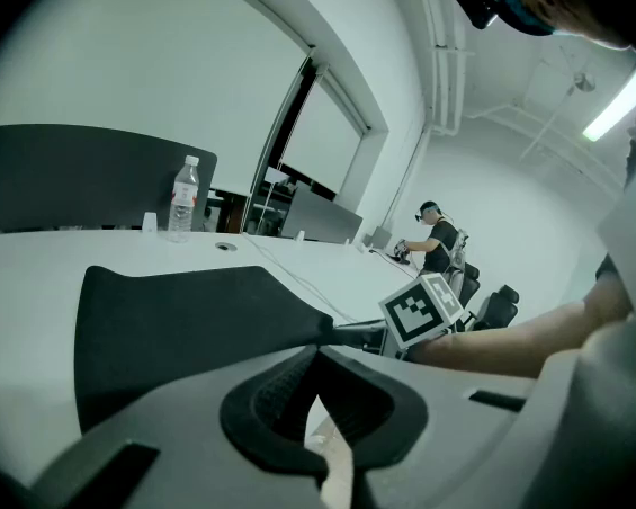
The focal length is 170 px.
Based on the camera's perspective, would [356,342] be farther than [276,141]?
No

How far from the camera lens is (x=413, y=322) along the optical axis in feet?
0.559

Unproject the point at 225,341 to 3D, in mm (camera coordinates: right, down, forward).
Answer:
(-127, 119, 199)

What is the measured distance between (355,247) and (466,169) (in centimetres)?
239.3

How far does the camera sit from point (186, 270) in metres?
0.301

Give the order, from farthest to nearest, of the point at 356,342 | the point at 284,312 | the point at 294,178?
the point at 294,178
the point at 284,312
the point at 356,342

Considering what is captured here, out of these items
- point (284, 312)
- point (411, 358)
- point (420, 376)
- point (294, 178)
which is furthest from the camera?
point (294, 178)

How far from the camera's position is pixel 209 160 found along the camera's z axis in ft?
1.346

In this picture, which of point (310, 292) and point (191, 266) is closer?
point (191, 266)

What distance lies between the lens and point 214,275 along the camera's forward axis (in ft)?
1.074

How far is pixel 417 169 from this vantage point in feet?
7.494

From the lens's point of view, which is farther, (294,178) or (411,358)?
(294,178)

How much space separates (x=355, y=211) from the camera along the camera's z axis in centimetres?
140.6

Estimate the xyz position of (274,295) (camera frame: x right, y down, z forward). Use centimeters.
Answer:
(-9.5, 8.8, 35.3)

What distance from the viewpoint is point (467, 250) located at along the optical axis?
204.0cm

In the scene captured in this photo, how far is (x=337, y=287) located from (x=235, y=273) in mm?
301

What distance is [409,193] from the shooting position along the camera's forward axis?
7.924 ft

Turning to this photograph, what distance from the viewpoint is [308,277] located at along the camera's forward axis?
512 millimetres

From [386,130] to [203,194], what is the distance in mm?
1502

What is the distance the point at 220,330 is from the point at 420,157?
3088mm

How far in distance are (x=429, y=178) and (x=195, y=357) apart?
3122 mm

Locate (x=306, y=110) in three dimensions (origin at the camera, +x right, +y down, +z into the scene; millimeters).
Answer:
(-64, -826, 820)

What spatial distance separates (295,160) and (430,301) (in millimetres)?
1032
